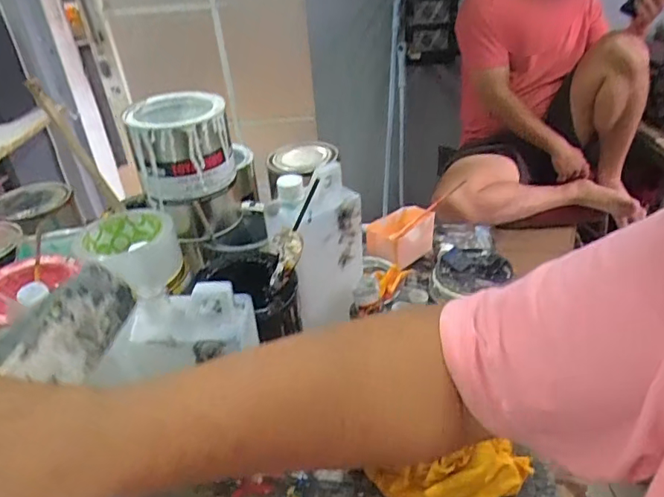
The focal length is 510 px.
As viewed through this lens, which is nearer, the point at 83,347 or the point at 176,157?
the point at 83,347

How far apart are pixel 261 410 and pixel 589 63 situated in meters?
1.597

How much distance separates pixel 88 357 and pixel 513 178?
153.3cm

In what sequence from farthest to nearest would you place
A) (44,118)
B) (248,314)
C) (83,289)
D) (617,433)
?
1. (44,118)
2. (248,314)
3. (83,289)
4. (617,433)

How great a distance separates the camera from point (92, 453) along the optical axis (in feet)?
0.658

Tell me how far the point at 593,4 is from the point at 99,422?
2.015m

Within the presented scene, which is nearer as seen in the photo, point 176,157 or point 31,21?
point 176,157

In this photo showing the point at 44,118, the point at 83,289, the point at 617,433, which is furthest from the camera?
the point at 44,118

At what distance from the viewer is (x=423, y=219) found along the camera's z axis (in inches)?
31.94

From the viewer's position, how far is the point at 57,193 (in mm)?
736

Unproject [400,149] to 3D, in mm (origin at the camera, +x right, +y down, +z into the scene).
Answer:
(277, -400, 2069)

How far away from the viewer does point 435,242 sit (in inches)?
33.86

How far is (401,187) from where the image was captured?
234.2 centimetres

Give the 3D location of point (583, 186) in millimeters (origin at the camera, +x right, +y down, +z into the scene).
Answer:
(804, -199, 1644)

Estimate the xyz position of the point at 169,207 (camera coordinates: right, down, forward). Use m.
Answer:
(-0.180, -0.046, 0.568)

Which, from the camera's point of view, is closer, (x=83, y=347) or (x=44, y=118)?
(x=83, y=347)

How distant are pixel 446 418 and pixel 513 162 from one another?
1.482m

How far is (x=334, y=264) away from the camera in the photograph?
0.575 metres

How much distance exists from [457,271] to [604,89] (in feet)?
3.929

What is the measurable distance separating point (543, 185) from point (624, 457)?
1501mm

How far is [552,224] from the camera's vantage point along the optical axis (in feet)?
5.585

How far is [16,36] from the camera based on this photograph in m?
1.686

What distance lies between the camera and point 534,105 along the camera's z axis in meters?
1.856
